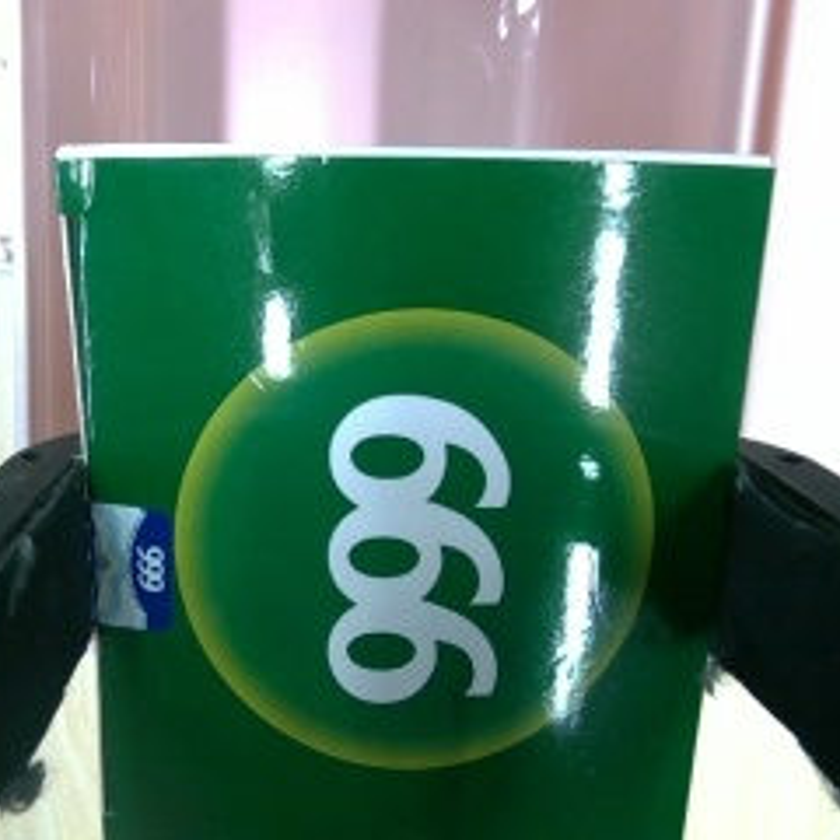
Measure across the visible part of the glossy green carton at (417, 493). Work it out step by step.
Physical span ≈ 7.2 cm
Edge pixels: (92, 493), (726, 493)
Span in the image = 726 - 92 = 634 px
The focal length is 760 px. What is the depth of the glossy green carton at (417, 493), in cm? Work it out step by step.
Depth = focal length * physical span / span in the image = 760 * 7.2 / 634 = 8.6 cm
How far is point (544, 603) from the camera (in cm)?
8.6
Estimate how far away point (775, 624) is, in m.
0.080
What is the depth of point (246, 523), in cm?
8.5
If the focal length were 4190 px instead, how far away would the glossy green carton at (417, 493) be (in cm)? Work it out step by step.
Depth = focal length * physical span / span in the image = 4190 * 7.2 / 634 = 47.6 cm
